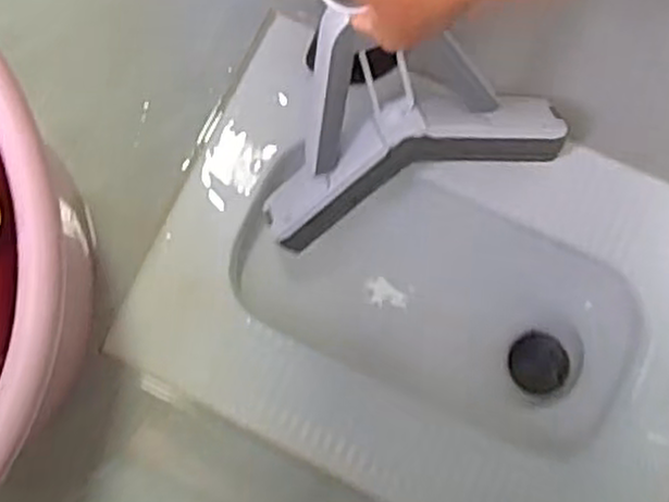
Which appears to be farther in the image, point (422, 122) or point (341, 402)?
point (341, 402)

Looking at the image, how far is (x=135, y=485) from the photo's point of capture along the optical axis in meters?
0.922

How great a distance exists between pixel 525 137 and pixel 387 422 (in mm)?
346

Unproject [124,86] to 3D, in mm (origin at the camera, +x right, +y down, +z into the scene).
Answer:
(-257, -201, 962)

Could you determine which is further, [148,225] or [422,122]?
[148,225]

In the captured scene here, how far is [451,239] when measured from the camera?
1.078 metres

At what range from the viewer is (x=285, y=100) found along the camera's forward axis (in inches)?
38.08

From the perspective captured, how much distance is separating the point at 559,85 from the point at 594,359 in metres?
0.324

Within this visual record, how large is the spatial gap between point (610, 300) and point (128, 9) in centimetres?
67.8

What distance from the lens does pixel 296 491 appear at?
36.38 inches

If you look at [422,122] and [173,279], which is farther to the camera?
[173,279]

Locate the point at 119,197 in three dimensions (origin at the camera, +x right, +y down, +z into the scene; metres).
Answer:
(-0.255, -0.064, 0.946)

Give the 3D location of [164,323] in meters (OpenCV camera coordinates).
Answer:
(-0.195, 0.080, 0.940)

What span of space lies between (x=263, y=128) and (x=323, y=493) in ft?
1.342

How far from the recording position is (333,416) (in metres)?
0.934

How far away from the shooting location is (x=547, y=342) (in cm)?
115.6

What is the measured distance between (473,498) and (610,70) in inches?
19.87

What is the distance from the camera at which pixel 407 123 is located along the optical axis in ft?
2.714

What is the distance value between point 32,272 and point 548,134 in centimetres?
55.7

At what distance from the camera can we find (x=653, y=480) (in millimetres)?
933

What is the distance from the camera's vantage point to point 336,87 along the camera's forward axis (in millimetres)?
749
